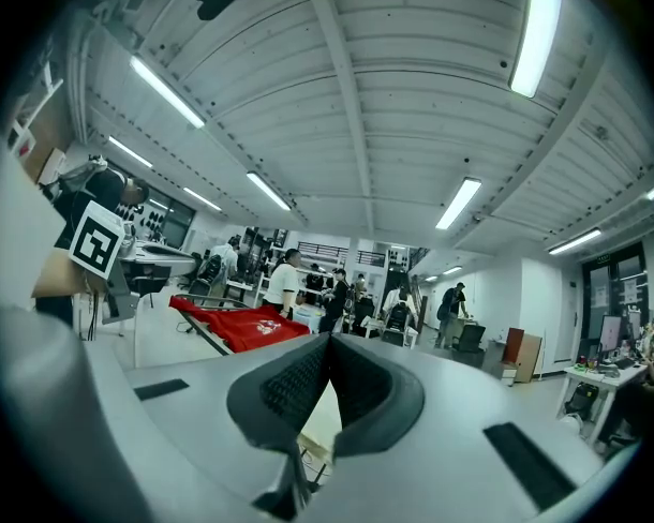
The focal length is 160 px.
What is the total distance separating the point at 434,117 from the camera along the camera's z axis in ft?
3.664

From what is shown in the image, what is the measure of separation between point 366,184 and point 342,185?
60.4 cm

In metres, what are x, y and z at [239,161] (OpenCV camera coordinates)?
(-1.465, -1.653, 2.254)

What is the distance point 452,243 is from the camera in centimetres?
327.9

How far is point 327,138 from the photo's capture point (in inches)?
71.98

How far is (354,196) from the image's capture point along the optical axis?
290.2 centimetres

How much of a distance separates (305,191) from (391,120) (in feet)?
7.307

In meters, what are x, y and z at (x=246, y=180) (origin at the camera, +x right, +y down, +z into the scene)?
(-1.800, -1.774, 3.155)

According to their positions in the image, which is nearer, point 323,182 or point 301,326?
point 301,326

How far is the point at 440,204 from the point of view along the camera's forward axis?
7.888 feet

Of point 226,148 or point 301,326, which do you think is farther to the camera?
point 226,148

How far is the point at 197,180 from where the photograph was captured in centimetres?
338.1

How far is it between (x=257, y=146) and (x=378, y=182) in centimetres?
205.8

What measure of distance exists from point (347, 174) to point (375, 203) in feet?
2.946

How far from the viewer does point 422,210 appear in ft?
9.080

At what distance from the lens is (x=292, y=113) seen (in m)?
1.521

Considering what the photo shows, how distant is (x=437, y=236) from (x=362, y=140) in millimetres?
3144

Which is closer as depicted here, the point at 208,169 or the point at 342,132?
the point at 342,132

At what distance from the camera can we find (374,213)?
11.246ft

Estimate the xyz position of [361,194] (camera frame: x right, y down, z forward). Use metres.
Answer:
(0.649, -1.255, 2.856)

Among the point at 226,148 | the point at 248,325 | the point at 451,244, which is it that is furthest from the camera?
the point at 451,244

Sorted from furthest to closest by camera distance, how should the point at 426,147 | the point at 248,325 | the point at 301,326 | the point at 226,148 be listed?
the point at 226,148, the point at 426,147, the point at 301,326, the point at 248,325

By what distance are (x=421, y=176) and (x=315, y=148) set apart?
5.244 ft
